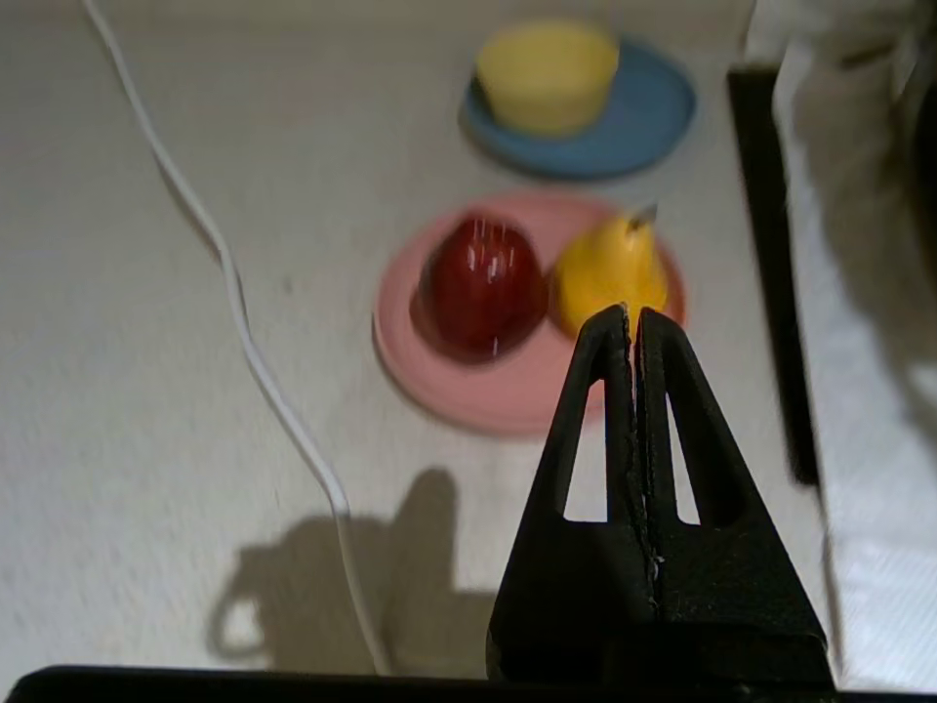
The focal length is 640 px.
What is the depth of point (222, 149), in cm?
53.0
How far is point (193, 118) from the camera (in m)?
0.55
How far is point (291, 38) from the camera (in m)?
0.63
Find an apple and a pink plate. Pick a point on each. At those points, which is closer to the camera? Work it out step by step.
Apple: at (485, 289), depth ≈ 35.1 cm
Pink plate: at (494, 396), depth ≈ 39.1 cm
Compare the depths: 35.1 < 39.1
Closer: apple
